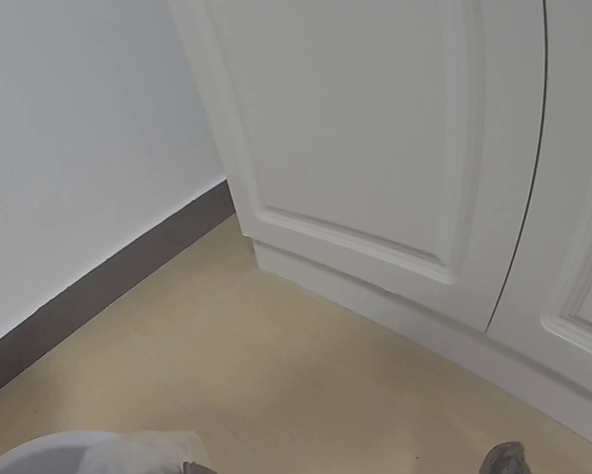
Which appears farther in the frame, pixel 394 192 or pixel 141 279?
pixel 141 279

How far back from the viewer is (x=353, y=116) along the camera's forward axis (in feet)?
1.118

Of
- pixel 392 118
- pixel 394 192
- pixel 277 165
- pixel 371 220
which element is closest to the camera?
pixel 392 118

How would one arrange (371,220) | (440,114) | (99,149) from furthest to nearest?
(99,149) > (371,220) > (440,114)

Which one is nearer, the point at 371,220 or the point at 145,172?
the point at 371,220

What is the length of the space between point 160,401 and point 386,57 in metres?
0.496

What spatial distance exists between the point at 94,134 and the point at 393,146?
494 millimetres

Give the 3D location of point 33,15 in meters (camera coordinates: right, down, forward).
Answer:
(-0.379, -0.395, 0.379)

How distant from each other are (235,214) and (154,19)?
0.480 m

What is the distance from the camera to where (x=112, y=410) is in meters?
0.394

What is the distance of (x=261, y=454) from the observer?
0.345 meters

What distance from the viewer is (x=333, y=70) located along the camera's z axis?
0.322 meters

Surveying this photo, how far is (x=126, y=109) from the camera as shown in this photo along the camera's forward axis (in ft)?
1.827

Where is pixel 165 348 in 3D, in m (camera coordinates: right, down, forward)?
(-0.213, 0.186, 0.498)

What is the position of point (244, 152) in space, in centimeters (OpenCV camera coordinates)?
(-6.7, -12.1, 46.8)

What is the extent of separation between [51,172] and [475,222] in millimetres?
608

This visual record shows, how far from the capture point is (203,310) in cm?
56.6

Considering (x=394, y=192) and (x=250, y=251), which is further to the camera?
(x=250, y=251)

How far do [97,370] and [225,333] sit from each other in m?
0.241

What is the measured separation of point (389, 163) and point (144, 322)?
48.8 centimetres

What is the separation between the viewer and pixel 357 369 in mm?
442

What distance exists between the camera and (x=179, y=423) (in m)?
0.381

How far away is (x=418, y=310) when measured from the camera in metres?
0.429
